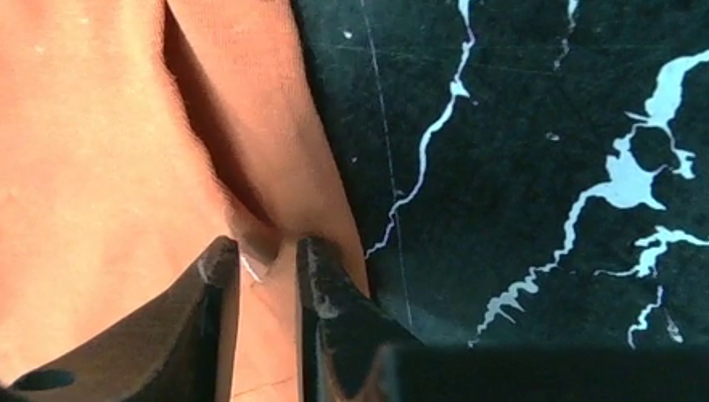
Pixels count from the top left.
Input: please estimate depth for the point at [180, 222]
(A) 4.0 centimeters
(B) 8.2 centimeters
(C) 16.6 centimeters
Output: C
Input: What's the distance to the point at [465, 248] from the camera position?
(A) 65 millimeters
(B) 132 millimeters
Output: B
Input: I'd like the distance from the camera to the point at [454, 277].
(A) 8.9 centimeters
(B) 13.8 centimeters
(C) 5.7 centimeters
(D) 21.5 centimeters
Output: B
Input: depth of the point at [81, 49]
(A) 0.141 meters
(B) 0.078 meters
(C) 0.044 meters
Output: A
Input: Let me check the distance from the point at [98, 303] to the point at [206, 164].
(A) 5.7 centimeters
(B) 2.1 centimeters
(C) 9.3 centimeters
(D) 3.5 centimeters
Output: C
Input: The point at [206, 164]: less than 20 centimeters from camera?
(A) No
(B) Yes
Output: B
